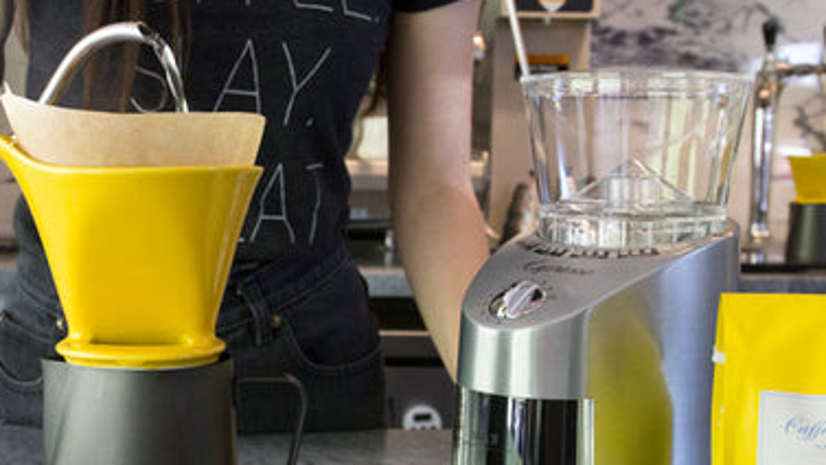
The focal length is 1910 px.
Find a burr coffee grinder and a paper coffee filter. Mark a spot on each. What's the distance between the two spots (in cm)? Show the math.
Burr coffee grinder: at (601, 334), depth ≈ 100.6 cm
Paper coffee filter: at (132, 137), depth ≈ 89.0 cm
Difference across the image ≈ 24.8 cm
Depth difference = 100.6 - 89.0 = 11.6 cm
Total distance = sqrt(difference across the image^2 + depth difference^2) = sqrt(24.8^2 + 11.6^2) = 27.4 cm
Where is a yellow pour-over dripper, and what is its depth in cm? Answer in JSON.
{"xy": [130, 253], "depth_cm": 90.0}
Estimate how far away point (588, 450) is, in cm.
102.0
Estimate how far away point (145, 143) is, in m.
0.90
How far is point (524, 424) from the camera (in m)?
1.03
